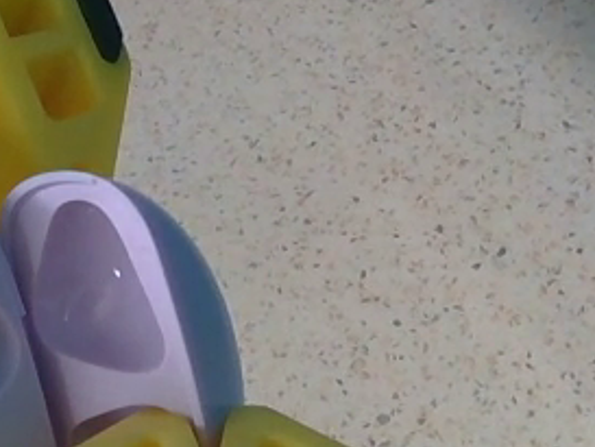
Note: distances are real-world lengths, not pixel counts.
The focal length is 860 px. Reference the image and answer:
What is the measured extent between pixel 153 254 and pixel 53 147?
0.135 feet

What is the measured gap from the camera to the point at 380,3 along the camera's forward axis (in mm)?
434

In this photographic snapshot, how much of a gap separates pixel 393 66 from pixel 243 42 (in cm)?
8.1

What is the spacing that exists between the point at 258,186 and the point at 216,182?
21 mm

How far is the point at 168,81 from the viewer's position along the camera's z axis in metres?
0.439

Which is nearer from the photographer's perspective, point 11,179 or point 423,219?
point 11,179

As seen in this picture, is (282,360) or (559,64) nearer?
(282,360)

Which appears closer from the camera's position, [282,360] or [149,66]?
[282,360]

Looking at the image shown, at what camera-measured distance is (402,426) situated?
0.343m

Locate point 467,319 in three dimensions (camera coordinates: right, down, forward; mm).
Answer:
(67, 37, 356)

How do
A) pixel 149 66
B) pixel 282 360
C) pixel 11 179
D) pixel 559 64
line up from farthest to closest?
pixel 149 66
pixel 559 64
pixel 282 360
pixel 11 179

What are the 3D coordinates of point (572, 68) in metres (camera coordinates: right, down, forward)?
(0.123, -0.071, 0.396)

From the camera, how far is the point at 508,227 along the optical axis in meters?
0.370

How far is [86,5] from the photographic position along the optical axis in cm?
12.6

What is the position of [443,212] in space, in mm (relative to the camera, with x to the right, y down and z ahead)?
(62, -6, 378)

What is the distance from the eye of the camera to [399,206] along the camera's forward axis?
383 mm

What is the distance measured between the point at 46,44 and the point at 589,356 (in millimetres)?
276

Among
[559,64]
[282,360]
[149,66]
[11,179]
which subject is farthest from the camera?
[149,66]

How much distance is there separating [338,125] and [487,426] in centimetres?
14.9

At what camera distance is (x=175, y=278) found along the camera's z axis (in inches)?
3.31

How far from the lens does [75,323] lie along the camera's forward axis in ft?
0.293

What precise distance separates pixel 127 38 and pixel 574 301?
26.4 centimetres

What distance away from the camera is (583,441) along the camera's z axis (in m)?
0.329
